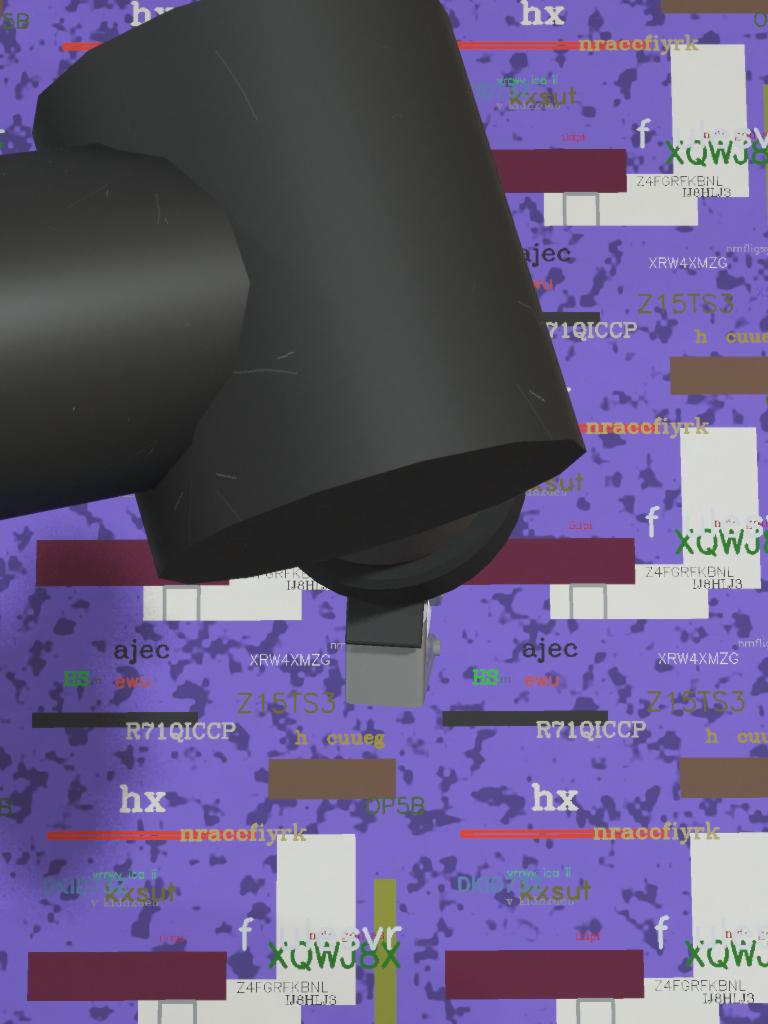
the spot at pixel (524, 479) depth value: 39.5cm.
Distance (the spot at pixel (253, 628), the spot at pixel (246, 111)): 59.6cm.
the spot at pixel (473, 299) vs the spot at pixel (361, 803) farther: The spot at pixel (361, 803).
viewer distance to the spot at pixel (246, 111): 35.9cm.
the spot at pixel (302, 789) depth estimate: 93.3cm.
distance the spot at pixel (361, 803) to the spot at pixel (524, 479): 55.1cm.
